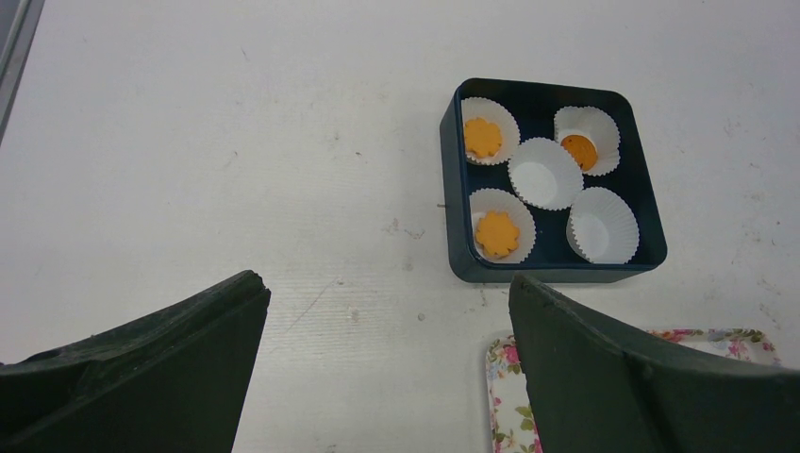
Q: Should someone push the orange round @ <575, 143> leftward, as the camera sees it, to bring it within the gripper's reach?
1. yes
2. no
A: 1. yes
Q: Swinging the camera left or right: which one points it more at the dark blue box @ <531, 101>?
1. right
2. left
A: 1. right
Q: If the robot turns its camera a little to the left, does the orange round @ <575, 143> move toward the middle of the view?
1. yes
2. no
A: 2. no
